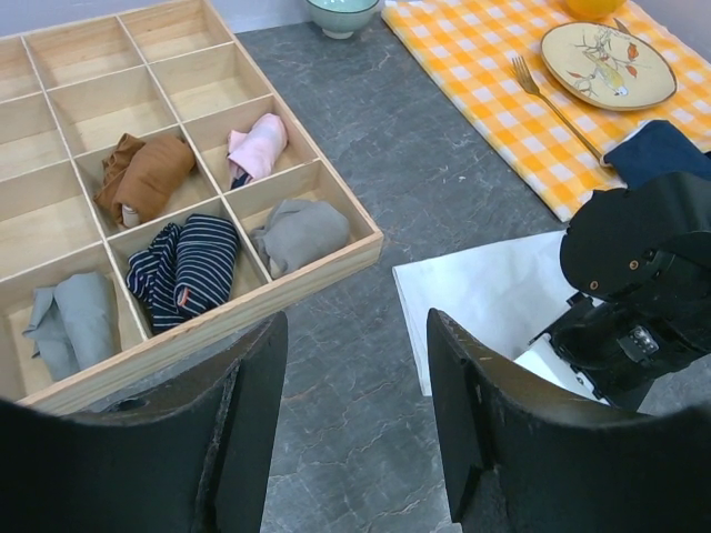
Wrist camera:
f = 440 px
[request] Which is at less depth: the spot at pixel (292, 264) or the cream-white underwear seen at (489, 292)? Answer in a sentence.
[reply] Of the spot at pixel (292, 264) and the cream-white underwear seen at (489, 292), the lower depth value goes to the spot at pixel (292, 264).
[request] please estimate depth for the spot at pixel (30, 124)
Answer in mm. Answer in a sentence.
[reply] The spot at pixel (30, 124) has a depth from the camera of 477 millimeters.
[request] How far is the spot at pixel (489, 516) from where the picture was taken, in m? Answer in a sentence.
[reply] The spot at pixel (489, 516) lies at roughly 0.081 meters from the camera.
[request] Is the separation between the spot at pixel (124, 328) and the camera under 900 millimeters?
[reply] yes
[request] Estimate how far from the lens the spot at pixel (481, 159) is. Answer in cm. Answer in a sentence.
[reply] In camera coordinates, the spot at pixel (481, 159) has a depth of 54.0 centimeters.
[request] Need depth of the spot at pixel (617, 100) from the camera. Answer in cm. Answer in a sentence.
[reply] Relative to the camera, the spot at pixel (617, 100) sits at a depth of 60.7 centimeters.
